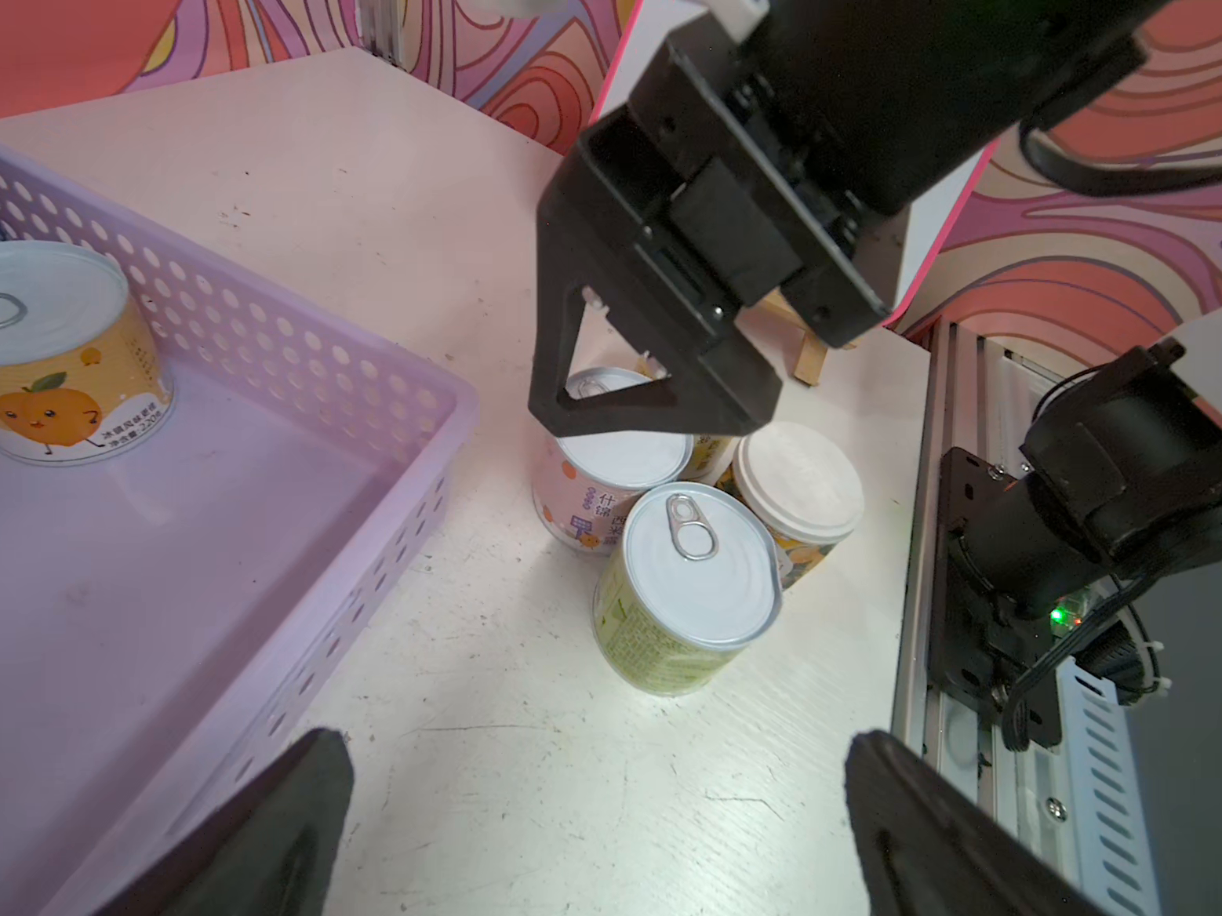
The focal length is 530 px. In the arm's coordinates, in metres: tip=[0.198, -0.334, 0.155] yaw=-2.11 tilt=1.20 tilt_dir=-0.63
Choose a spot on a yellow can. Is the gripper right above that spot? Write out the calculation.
Yellow can: at (689, 586)
Spot straight below the gripper: (511, 861)
Error right in the picture ≈ 0.059 m
Error up in the picture ≈ 0.083 m
Picture right, in the arm's axes = (cos(yaw), sin(yaw)) = (cos(-2.11), sin(-2.11)) = (-0.513, -0.858)
Picture up, in the arm's axes = (-sin(yaw), cos(yaw)) = (0.858, -0.513)
Move = error right × picture right + error up × picture up = 0.059 × (-0.513, -0.858) + 0.083 × (0.858, -0.513) = (0.041, -0.093) m
New position = tip + move = (0.198, -0.334) + (0.041, -0.093) = (0.239, -0.427) m
Length of the move = √(0.041² + (-0.093)²) = 0.102 m
Lined up (within 0.02 m)? 0.102 ≥ 0.02, so no
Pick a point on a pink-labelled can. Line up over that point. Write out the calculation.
Pink-labelled can: at (595, 472)
Spot straight below the gripper: (511, 861)
Error right in the picture ≈ 0.019 m
Error up in the picture ≈ 0.132 m
Picture right, in the arm's axes = (cos(yaw), sin(yaw)) = (cos(-2.11), sin(-2.11)) = (-0.513, -0.858)
Picture up, in the arm's axes = (-sin(yaw), cos(yaw)) = (0.858, -0.513)
Move = error right × picture right + error up × picture up = 0.019 × (-0.513, -0.858) + 0.132 × (0.858, -0.513) = (0.104, -0.084) m
New position = tip + move = (0.198, -0.334) + (0.104, -0.084) = (0.302, -0.418) m
Length of the move = √(0.104² + (-0.084)²) = 0.134 m
Lined up before moving (within 0.02 m)? 0.134 ≥ 0.02, so no
